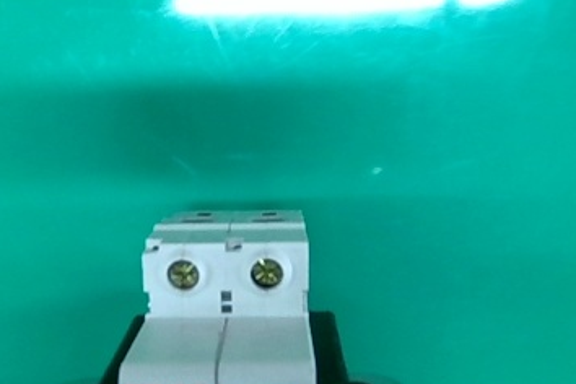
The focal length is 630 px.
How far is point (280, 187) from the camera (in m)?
0.196
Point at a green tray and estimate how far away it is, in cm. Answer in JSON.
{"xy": [477, 33], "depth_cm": 19.0}
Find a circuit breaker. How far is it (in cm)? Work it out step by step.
Location: (217, 376)
Edges: (126, 357), (313, 357)
Size in pixels = 313 - 126 = 187 px
Real size: about 3.7 cm
Depth = focal length * real size / size in pixels = 630 * 3.7 / 187 = 12.5 cm
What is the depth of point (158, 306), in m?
0.137
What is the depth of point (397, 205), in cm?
19.6
